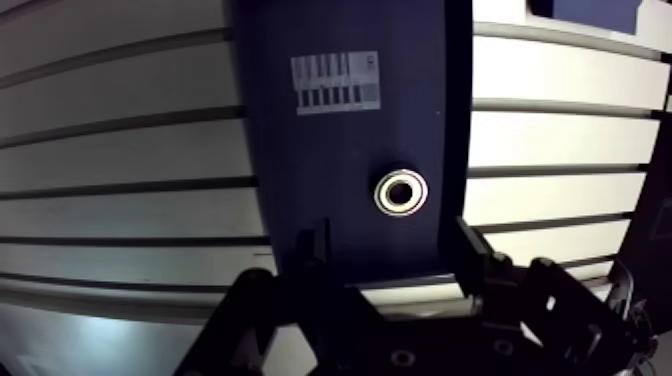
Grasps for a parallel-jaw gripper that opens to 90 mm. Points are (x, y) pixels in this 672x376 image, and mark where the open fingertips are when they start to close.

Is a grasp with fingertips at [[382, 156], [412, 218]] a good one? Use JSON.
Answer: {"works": true}

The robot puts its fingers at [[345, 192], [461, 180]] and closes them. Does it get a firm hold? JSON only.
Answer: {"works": false, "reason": "blocked"}

